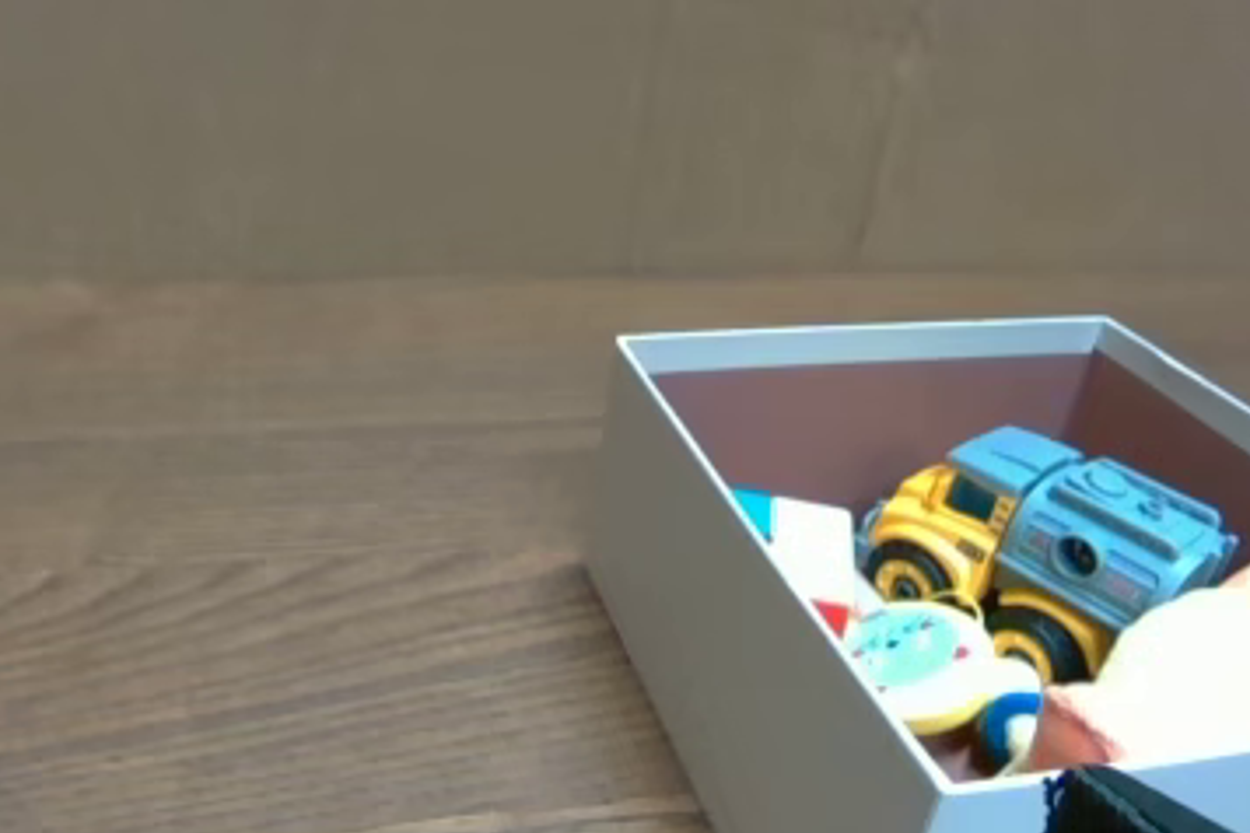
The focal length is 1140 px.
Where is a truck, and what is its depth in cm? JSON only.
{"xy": [1024, 526], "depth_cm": 34.5}
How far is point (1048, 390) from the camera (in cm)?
41.6
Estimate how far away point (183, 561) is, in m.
0.393
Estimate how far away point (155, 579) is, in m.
0.382
